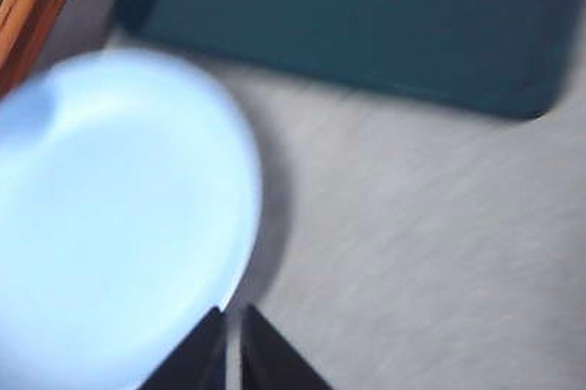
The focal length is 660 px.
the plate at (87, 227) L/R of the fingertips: left
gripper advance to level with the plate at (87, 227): 23 centimetres
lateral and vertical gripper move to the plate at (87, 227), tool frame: left: 8 centimetres and down: 9 centimetres
